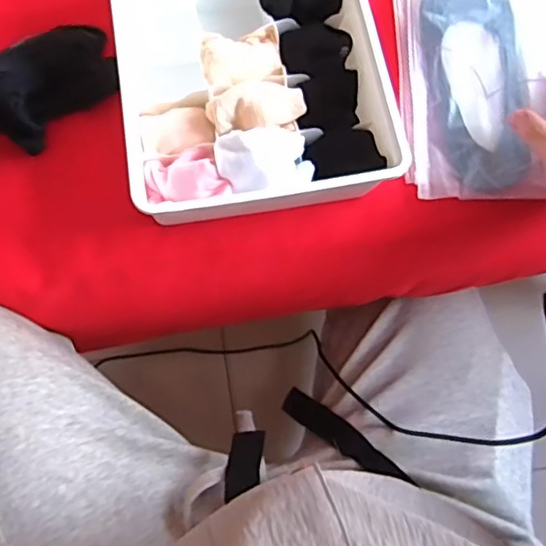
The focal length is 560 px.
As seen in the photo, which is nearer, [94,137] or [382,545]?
[382,545]

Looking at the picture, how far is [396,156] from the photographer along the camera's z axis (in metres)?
0.44

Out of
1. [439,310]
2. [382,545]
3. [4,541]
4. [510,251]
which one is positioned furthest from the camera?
[439,310]

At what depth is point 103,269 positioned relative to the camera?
19.01 inches

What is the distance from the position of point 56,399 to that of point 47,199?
6.67 inches

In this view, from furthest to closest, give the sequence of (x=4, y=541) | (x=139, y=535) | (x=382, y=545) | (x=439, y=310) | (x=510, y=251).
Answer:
(x=439, y=310) > (x=510, y=251) > (x=139, y=535) > (x=4, y=541) > (x=382, y=545)

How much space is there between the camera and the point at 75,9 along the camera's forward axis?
0.52 metres

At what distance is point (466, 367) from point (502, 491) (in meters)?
0.12

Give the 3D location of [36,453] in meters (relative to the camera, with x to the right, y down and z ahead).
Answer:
(-0.188, 0.141, 0.438)

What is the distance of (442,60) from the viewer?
1.685ft

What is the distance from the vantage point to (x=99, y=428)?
480 millimetres

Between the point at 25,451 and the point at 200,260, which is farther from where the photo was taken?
the point at 200,260

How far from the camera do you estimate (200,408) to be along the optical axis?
4.131 feet

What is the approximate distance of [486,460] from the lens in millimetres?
578

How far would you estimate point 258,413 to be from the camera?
1.14 meters

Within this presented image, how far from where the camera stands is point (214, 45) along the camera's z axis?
1.523 feet

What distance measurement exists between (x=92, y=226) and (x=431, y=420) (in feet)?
1.27

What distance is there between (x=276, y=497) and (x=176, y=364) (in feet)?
2.99

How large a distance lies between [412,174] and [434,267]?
0.319ft

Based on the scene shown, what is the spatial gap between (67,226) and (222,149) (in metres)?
0.15

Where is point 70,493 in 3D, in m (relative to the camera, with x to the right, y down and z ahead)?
(-0.163, 0.172, 0.446)

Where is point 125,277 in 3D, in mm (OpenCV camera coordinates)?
(-134, 3, 493)

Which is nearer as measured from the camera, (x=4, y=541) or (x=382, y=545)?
(x=382, y=545)
